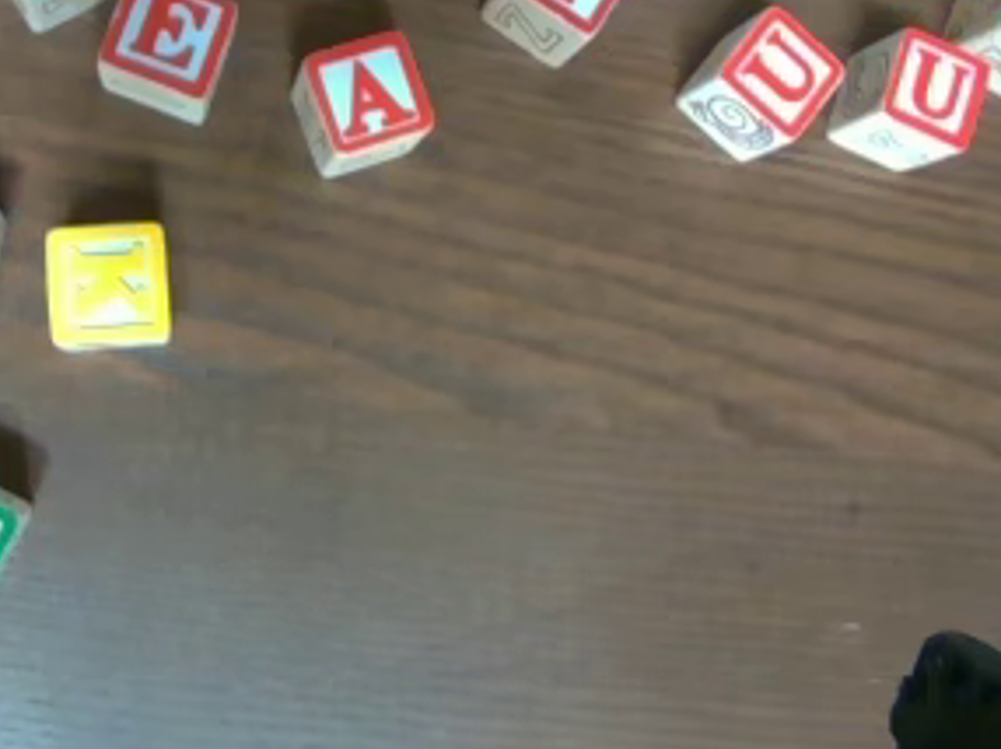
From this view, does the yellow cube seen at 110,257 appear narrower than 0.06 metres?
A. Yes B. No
A.
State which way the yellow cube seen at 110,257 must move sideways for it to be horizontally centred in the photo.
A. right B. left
A.
